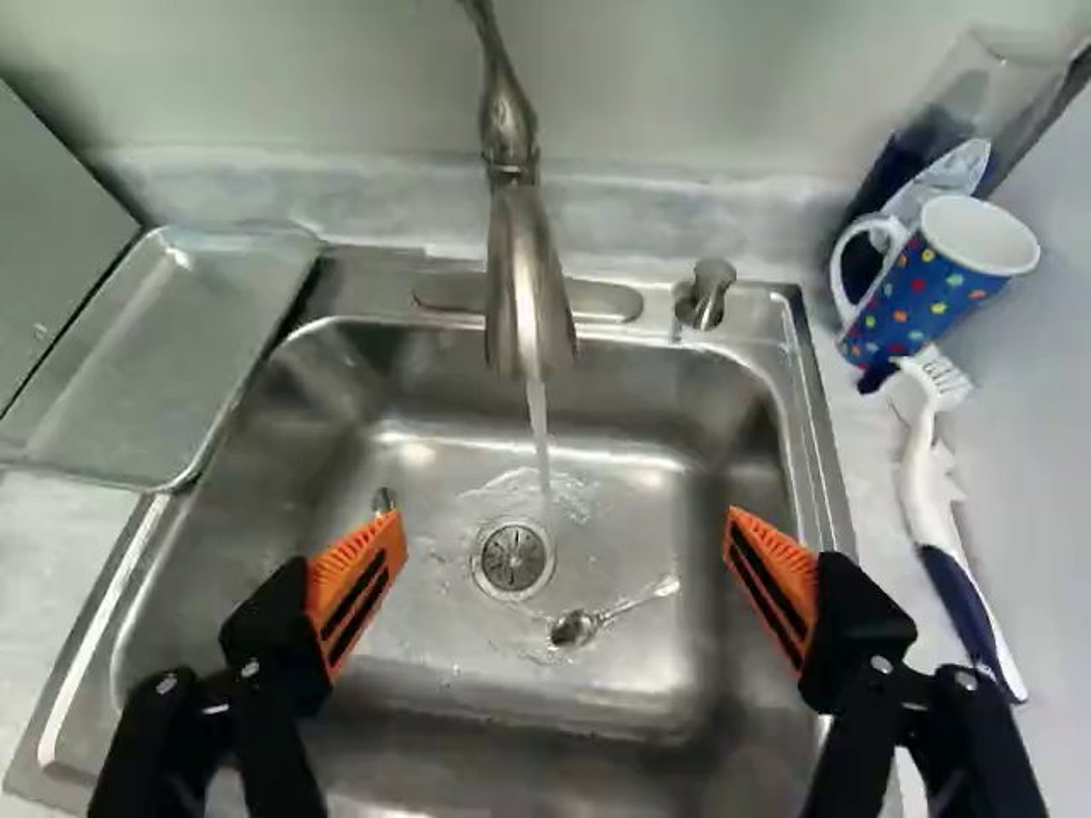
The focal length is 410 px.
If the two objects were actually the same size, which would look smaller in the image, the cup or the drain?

the drain

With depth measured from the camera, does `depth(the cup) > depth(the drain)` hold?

no

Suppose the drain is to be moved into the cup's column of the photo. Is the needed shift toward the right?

yes

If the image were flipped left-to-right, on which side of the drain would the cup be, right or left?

left

